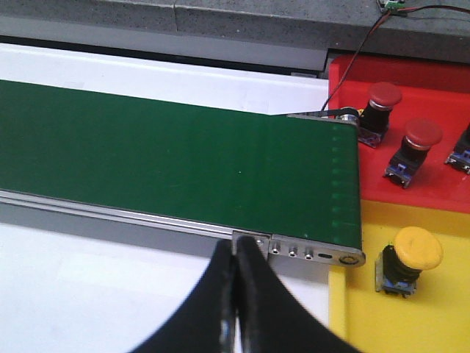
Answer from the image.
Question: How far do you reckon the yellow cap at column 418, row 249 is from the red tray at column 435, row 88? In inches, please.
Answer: 12.9in

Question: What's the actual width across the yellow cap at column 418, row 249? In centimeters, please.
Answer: 3.7cm

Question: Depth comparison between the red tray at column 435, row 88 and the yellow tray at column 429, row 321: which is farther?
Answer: the red tray

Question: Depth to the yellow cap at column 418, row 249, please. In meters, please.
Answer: 0.293m

